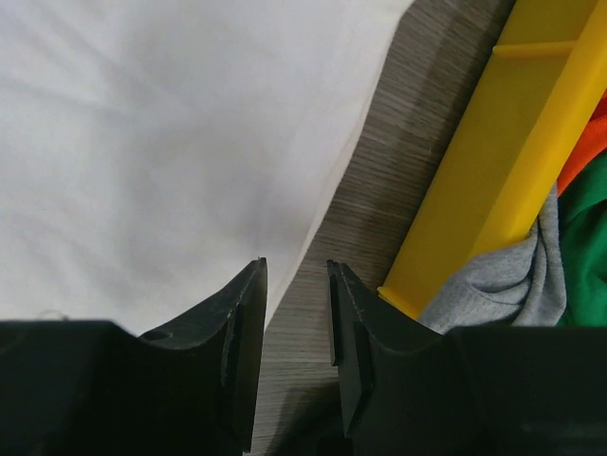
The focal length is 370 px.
Should someone behind the camera, looking the same way, grab the white cloth at x=180, y=133 with their right or left hand if they want to reach across their body?
(1) left (2) right

(2)

For a person standing where the camera is and facing the same way, which hand, left or right, is nearer to the yellow bin at x=542, y=85?
(1) left (2) right

(2)

